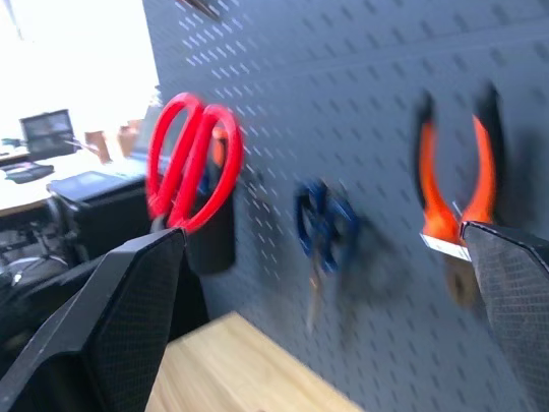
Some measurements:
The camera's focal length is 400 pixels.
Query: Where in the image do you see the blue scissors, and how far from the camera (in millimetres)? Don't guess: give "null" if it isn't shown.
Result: (322, 226), 351 mm
